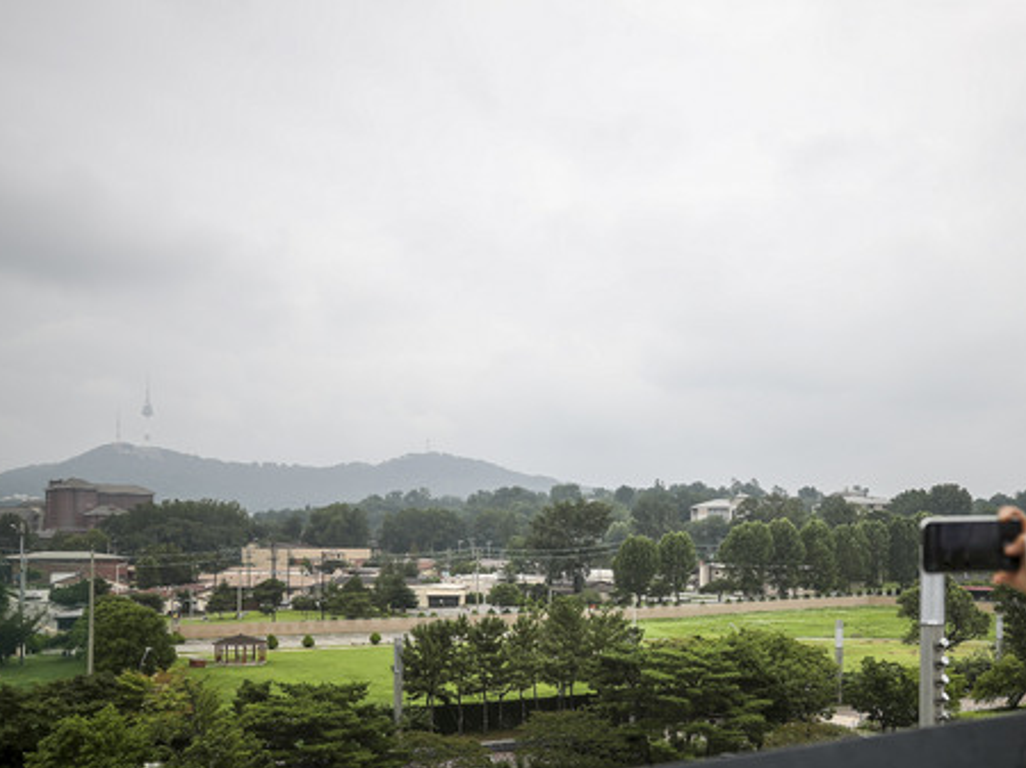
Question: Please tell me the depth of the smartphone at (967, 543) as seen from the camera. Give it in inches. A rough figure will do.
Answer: 74 in

